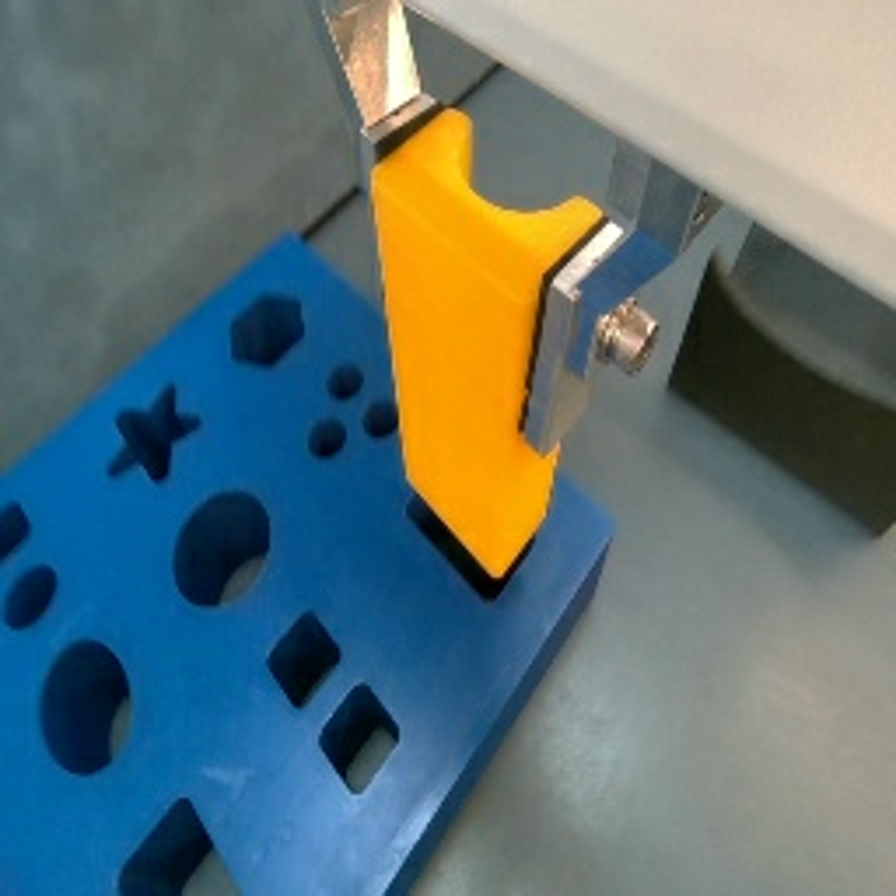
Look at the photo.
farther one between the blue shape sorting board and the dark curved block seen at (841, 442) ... The dark curved block
